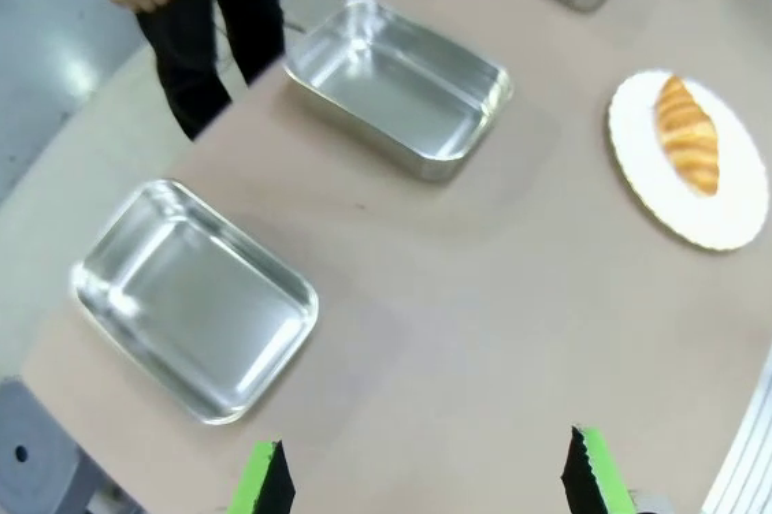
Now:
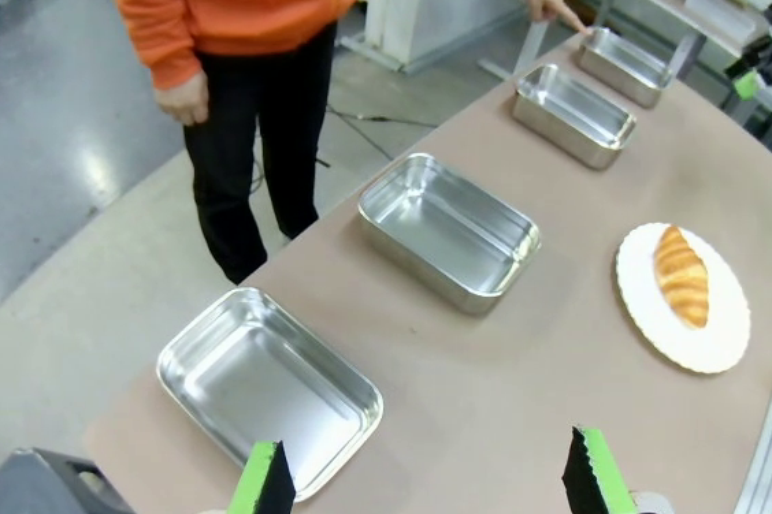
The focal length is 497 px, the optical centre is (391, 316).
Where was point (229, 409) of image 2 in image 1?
[159, 318]
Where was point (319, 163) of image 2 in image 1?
[294, 30]
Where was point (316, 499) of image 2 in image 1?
[256, 413]
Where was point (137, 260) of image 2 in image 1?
[113, 157]
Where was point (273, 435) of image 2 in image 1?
[211, 344]
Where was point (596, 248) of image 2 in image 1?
[584, 98]
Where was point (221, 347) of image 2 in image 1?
[146, 250]
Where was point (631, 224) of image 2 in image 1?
[626, 71]
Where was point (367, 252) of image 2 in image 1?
[306, 119]
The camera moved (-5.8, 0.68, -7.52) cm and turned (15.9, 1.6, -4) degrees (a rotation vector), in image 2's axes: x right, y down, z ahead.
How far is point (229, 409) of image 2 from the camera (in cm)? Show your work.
Same point in image 1: (159, 318)
Lens distortion: too large to triangulate
Depth by eye ≈ 45.0 cm
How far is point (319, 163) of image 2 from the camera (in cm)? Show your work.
Same point in image 1: (294, 30)
Lens distortion: too large to triangulate
Depth by eye ≈ 177.5 cm
